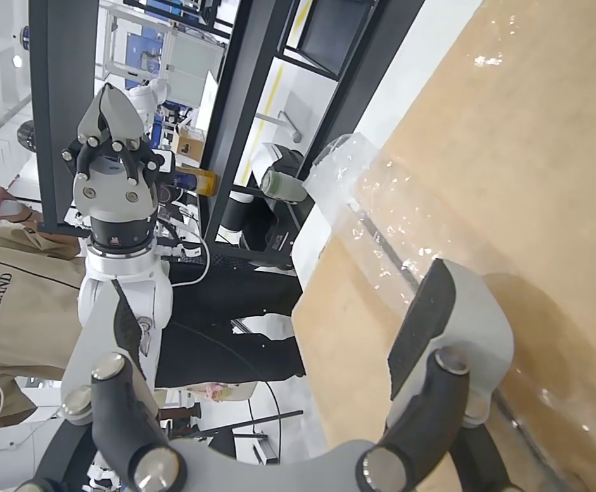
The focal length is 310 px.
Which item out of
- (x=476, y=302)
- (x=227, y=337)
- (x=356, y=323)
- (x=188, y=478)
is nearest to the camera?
(x=188, y=478)

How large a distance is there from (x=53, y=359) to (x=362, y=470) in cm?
84.7

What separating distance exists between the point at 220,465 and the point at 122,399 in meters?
0.027

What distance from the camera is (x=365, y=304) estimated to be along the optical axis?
0.189m

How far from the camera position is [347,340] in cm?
19.6

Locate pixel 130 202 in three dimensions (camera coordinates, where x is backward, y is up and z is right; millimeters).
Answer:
(-305, 39, -171)

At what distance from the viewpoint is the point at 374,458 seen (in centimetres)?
6.2

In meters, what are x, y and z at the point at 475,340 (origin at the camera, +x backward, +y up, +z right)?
(-0.078, -0.025, 0.044)

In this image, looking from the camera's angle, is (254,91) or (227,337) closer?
(254,91)

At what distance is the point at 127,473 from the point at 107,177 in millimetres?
295

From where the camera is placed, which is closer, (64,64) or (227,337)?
(64,64)

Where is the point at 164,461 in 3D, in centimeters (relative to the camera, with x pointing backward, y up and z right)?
(-6.1, -4.5, -2.8)

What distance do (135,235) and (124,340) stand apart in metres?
0.270

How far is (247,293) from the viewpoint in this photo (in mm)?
845

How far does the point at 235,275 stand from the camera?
0.858 metres

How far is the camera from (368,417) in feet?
0.561

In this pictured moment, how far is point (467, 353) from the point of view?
0.251 feet

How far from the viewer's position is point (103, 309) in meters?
0.091

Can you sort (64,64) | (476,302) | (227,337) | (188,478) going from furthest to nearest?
1. (227,337)
2. (64,64)
3. (476,302)
4. (188,478)

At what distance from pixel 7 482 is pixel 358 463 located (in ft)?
1.796

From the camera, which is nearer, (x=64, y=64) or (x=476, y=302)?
(x=476, y=302)

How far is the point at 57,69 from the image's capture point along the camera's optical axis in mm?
480

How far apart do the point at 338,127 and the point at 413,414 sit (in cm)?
97.6
